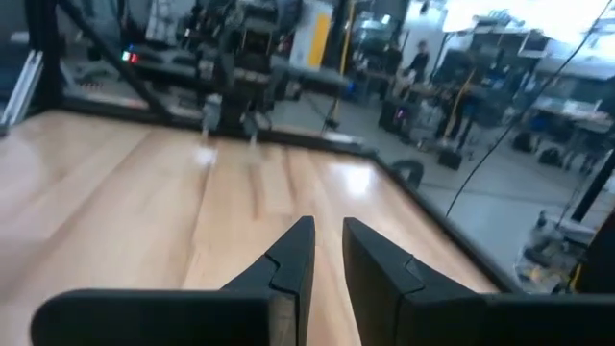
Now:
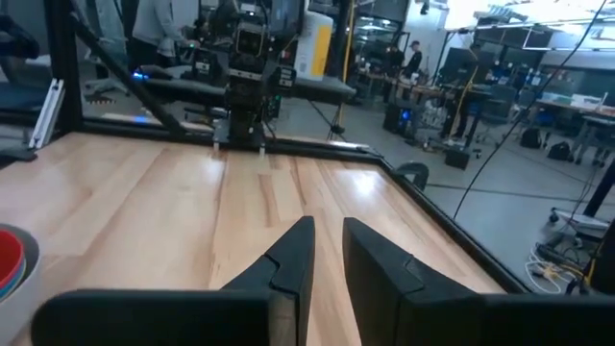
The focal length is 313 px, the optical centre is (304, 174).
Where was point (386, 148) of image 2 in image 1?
[381, 145]
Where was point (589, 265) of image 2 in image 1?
[575, 269]
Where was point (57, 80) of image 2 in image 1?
[34, 52]
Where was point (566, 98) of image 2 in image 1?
[559, 105]
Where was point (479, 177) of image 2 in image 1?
[471, 178]
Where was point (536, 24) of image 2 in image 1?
[533, 31]
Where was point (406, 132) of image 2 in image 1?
[401, 130]
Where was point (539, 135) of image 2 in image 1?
[531, 139]
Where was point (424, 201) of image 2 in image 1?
[418, 199]
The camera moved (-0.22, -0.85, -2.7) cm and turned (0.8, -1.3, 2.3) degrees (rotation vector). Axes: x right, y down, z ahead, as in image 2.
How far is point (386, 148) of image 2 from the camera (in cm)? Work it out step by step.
In image 1: (381, 145)
Lens distortion: small
Without the rotation = (381, 145) rotated by (-0.8, 1.3, -2.3) degrees = (387, 146)
Shift in y = 146 − 148 = -2 px, too small to triangulate
Depth by eye ≈ 409.1 cm
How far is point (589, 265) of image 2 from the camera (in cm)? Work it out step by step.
In image 1: (575, 269)
Lens distortion: small
Without the rotation = (575, 269) rotated by (-0.8, 1.3, -2.3) degrees = (593, 264)
Shift in x = 593 − 589 = 4 px, too small to triangulate
Depth by eye ≈ 184.9 cm
